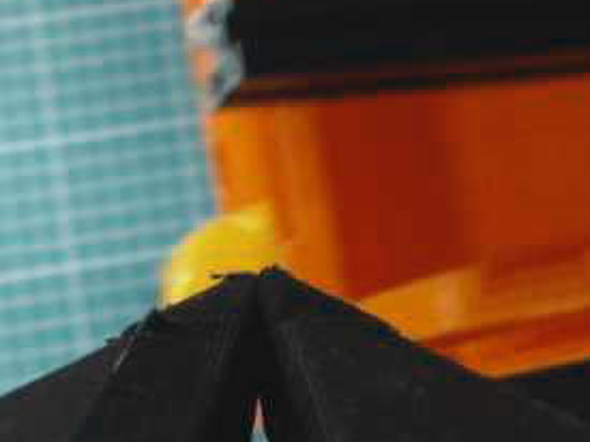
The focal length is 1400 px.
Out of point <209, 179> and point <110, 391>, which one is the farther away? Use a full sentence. As for point <209, 179> and point <110, 391>, the farther away is point <209, 179>.
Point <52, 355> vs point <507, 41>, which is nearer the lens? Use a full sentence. Looking at point <52, 355> and point <507, 41>, what sits nearer the lens is point <507, 41>.
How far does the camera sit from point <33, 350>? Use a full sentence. The range from the camera to point <33, 350> is 502 millimeters.
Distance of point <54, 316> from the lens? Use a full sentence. Point <54, 316> lies at roughly 504 millimeters from the camera.
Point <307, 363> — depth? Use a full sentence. The distance from the camera to point <307, 363> is 114 millimeters.
